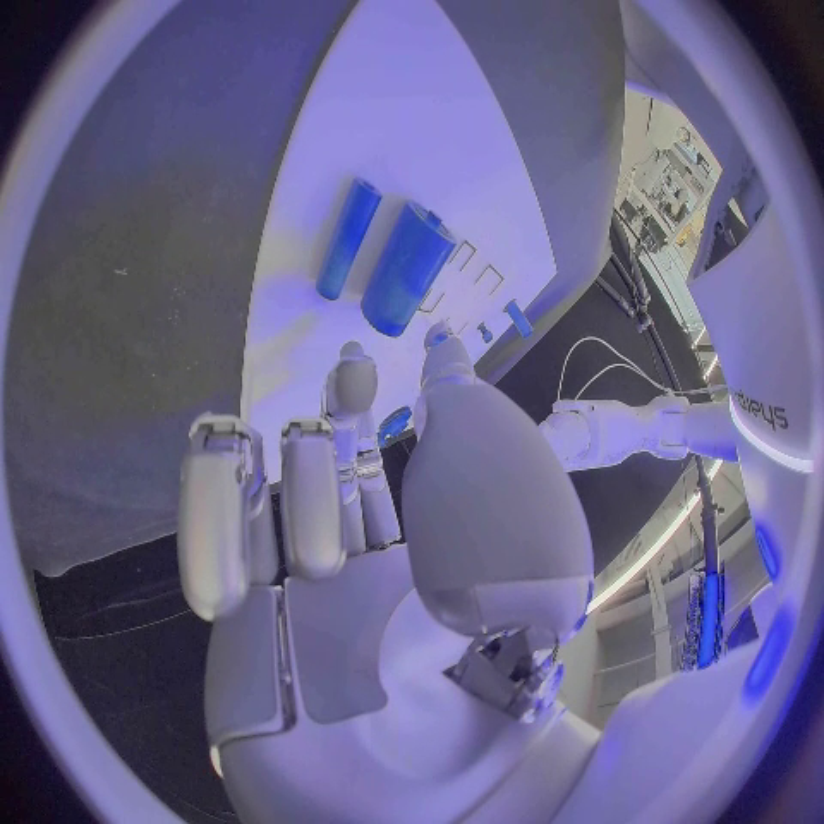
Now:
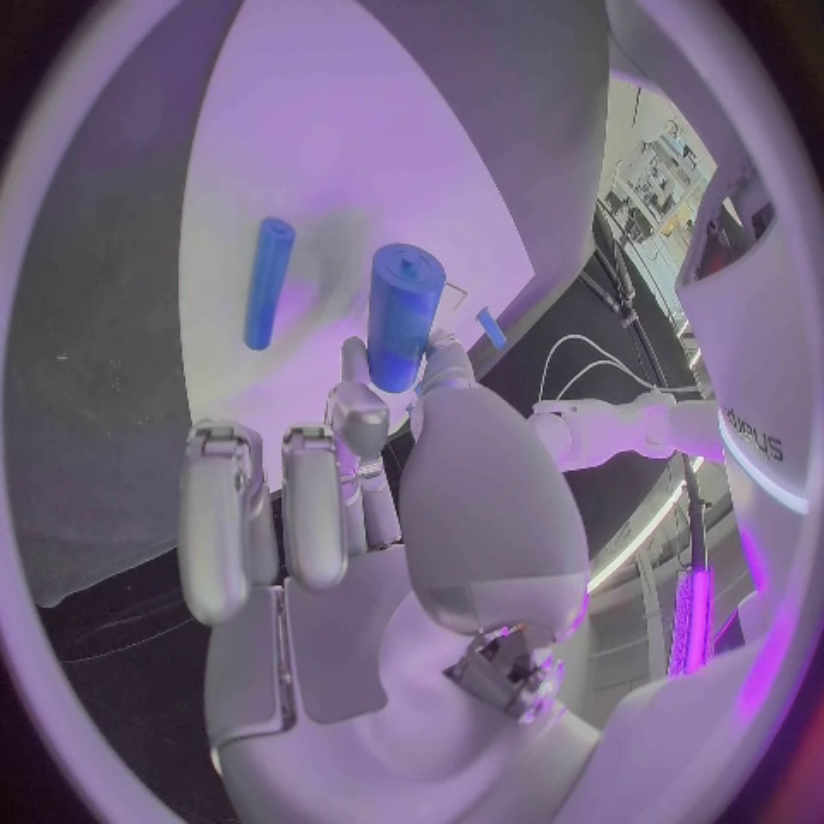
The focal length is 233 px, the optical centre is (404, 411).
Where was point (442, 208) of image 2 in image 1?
[488, 197]
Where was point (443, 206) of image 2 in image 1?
[489, 196]
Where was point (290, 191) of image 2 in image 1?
[376, 159]
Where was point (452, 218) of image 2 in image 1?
[495, 208]
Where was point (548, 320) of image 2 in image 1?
[566, 321]
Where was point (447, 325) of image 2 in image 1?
[480, 311]
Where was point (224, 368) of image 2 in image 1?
[285, 319]
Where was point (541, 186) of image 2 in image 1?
[567, 186]
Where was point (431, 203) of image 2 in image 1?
[480, 192]
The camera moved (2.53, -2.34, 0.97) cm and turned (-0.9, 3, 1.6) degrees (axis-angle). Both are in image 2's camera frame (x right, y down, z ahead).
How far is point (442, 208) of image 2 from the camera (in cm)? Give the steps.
In image 1: (488, 197)
Lens distortion: too large to triangulate
Depth: about 12.3 cm
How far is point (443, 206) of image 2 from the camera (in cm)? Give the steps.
In image 1: (489, 196)
Lens distortion: too large to triangulate
Depth: about 12.2 cm
